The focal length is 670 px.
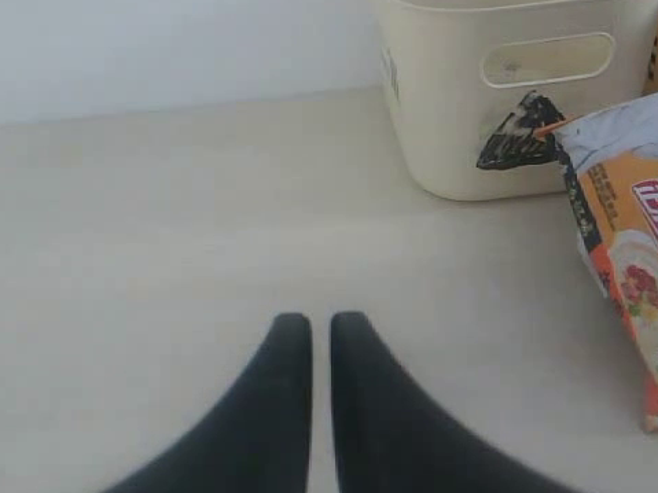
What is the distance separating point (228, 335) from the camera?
402mm

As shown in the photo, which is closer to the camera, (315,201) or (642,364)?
(642,364)

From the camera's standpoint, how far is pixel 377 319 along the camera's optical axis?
1.313 feet

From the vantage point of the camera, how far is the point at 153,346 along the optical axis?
1.314 ft

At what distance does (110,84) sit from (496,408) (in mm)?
516

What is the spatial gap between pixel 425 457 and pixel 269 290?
1.203 ft

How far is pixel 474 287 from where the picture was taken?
413 mm

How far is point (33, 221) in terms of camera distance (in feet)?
1.741

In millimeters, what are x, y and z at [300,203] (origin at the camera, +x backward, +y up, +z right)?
(-513, 32, -22)

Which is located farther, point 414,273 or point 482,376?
point 414,273

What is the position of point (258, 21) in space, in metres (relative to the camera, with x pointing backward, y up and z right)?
(-0.641, 0.218, -0.068)

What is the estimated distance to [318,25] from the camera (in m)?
0.646

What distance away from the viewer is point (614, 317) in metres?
0.382

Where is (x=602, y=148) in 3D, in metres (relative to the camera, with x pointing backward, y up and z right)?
(-0.331, 0.048, 0.133)

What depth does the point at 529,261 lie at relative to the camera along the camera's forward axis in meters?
0.428

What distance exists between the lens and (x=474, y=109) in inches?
16.94

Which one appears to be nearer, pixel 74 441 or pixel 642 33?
pixel 74 441

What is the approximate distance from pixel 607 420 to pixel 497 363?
0.192 ft

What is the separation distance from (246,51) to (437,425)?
62.9 centimetres

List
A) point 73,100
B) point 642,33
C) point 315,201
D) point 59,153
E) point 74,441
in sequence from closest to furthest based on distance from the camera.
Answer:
point 74,441, point 642,33, point 315,201, point 59,153, point 73,100

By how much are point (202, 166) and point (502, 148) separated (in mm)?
260

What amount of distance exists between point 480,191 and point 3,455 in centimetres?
33.1

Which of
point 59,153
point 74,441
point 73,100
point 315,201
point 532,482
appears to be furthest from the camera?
point 73,100
